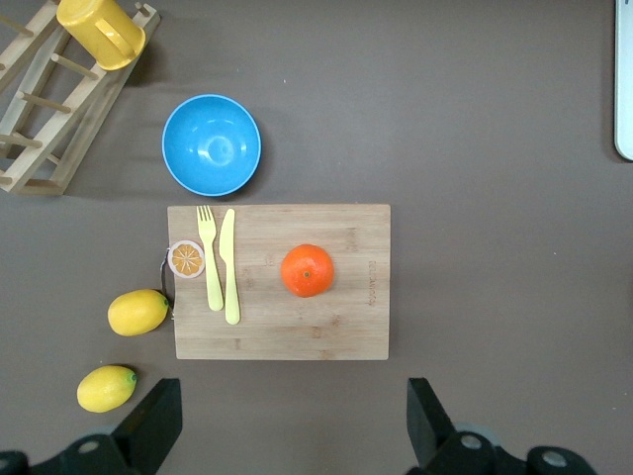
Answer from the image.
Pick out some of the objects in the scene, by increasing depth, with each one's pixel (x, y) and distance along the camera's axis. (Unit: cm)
yellow mug: [102, 28]; 44.9 cm
orange tangerine: [308, 270]; 51.2 cm
yellow lemon: [137, 312]; 54.5 cm
blue bowl: [211, 142]; 55.1 cm
yellow lemon: [106, 388]; 56.1 cm
yellow fork: [207, 228]; 56.1 cm
yellow knife: [226, 237]; 56.5 cm
orange tangerine: [185, 258]; 56.9 cm
wooden mug rack: [47, 162]; 57.0 cm
wooden cutting board: [349, 321]; 57.9 cm

